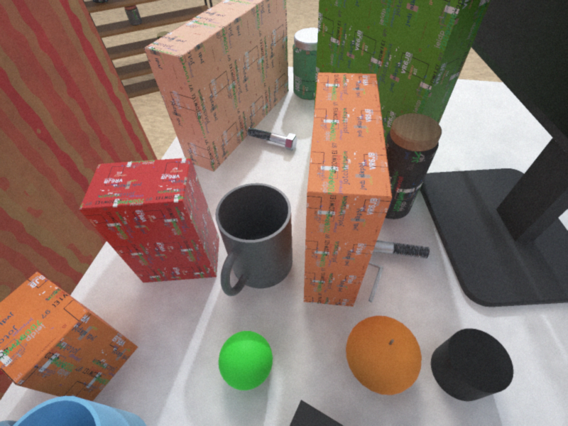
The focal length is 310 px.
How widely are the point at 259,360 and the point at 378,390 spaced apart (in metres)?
0.114

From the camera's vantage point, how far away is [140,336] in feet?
1.209

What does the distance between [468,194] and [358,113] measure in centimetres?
28.6

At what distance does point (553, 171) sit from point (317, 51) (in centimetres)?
34.8

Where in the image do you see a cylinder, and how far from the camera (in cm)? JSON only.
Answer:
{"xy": [471, 366], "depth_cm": 29.0}

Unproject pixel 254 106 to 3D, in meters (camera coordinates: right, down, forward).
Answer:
(-0.054, -0.194, 0.576)

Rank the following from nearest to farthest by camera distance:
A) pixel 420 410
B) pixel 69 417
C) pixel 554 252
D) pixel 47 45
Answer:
pixel 69 417 → pixel 420 410 → pixel 554 252 → pixel 47 45

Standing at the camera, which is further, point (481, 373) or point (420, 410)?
point (420, 410)

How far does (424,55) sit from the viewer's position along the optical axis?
349 millimetres

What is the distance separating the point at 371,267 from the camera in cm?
41.3

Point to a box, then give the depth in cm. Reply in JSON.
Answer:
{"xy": [344, 187], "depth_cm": 22.9}

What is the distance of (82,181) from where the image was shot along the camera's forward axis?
81.8cm

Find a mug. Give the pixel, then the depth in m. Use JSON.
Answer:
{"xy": [255, 222], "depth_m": 0.421}

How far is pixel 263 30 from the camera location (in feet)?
1.695

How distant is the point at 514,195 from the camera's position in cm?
41.4

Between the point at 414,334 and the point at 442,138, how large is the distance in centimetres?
36.7

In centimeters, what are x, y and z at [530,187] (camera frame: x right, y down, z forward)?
(30.2, -3.2, 38.7)

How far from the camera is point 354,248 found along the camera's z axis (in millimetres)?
278

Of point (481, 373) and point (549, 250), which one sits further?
point (549, 250)

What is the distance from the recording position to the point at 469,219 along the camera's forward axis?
0.442 m
